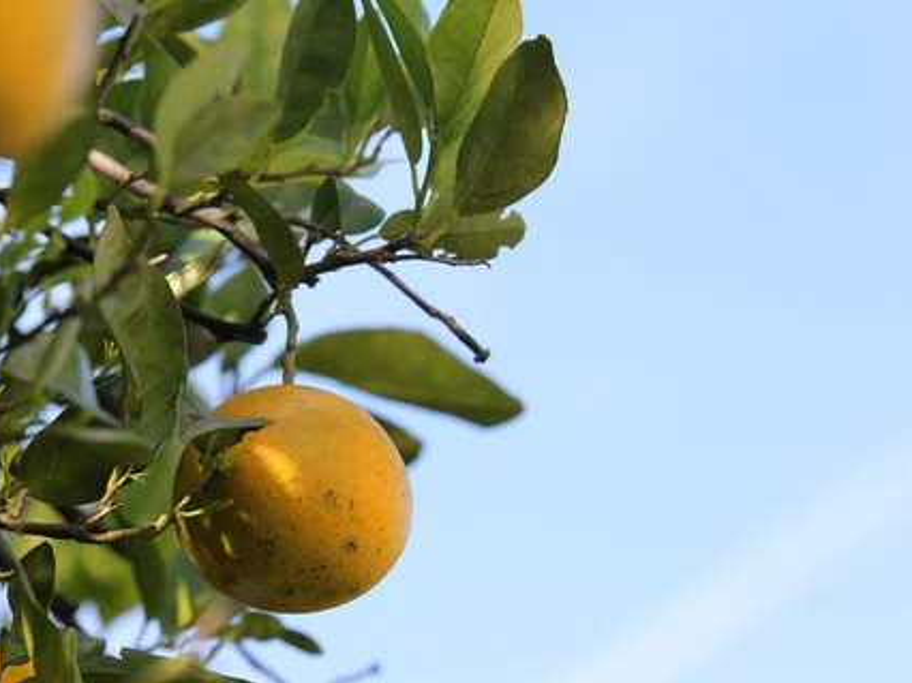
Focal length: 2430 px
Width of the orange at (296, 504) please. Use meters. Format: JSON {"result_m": 0.074}
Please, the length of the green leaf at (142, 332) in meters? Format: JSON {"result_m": 0.071}
